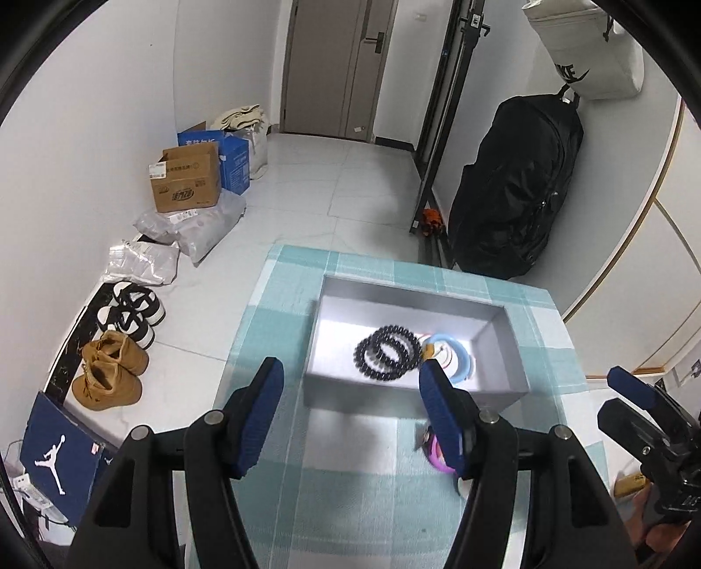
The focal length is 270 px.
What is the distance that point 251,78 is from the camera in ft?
4.386

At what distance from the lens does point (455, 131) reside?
1.016m

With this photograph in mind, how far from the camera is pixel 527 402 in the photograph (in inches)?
9.12

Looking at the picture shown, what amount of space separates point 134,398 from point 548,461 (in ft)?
2.624

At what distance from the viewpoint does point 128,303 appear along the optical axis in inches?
24.10

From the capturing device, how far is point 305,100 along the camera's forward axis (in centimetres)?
187.7

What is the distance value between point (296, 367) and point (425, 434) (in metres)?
0.129

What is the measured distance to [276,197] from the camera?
1247 mm

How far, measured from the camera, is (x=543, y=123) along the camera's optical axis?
0.307 meters

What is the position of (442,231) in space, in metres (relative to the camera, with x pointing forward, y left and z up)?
(1.119, -0.411, 0.297)

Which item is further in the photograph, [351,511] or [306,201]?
[306,201]

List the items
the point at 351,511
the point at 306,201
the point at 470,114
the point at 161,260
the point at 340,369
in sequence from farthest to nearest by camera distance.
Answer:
1. the point at 306,201
2. the point at 470,114
3. the point at 161,260
4. the point at 340,369
5. the point at 351,511

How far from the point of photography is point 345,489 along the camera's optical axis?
0.166m

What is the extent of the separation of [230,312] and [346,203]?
0.817 m

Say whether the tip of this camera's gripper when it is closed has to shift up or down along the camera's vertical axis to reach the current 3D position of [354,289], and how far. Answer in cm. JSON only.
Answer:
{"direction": "up", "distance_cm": 4.2}

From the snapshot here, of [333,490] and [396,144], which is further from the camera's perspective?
[396,144]

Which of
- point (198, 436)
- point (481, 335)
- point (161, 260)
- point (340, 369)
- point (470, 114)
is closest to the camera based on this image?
point (198, 436)

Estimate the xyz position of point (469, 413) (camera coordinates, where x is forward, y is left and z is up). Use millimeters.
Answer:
(74, -38, -37)

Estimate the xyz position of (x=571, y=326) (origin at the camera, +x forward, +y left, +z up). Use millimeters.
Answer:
(429, -471, -60)

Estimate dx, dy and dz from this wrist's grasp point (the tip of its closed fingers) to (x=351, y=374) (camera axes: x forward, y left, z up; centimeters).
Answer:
(10.4, -0.2, -3.3)

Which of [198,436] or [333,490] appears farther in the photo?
[333,490]

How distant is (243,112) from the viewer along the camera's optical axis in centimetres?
101.8

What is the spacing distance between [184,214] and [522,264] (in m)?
1.080

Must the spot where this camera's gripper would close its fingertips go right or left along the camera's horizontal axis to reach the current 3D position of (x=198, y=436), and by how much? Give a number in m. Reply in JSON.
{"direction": "left", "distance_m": 0.043}

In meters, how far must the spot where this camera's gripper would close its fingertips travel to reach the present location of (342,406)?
0.084

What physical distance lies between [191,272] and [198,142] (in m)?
0.607

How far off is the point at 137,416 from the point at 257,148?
134.9cm
